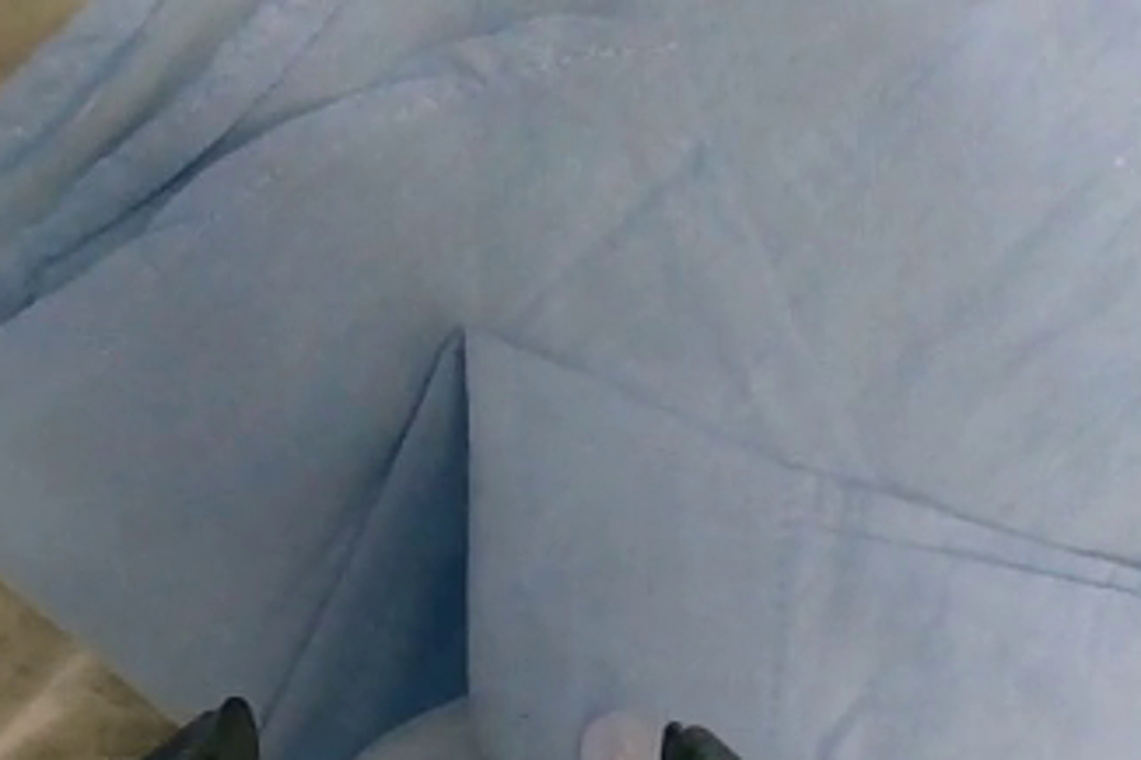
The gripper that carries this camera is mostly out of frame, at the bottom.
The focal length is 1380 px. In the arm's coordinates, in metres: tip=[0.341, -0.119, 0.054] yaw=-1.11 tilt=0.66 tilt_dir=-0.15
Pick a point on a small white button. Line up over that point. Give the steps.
Small white button: at (617, 758)
Where the gripper would land: (354, 626)
Gap right in the image ≈ 0.039 m
Gap up in the image ≈ -0.026 m
Image right, in the arm's axes = (cos(yaw), sin(yaw)) = (cos(-1.11), sin(-1.11)) = (0.445, -0.896)
Image up, in the arm's axes = (-sin(yaw), cos(yaw)) = (0.896, 0.445)
Move = gap right · image right + gap up · image up = 0.039 · (0.445, -0.896) + (-0.026) · (0.896, 0.445) = (-0.006, -0.047) m
Goal = tip + move = (0.341, -0.119) + (-0.006, -0.047) = (0.335, -0.166) m
Length of the move = √((-0.006)² + (-0.047)²) = 0.047 m
Lined up to begin with (within 0.02 m)? 0.047 ≥ 0.02, so no
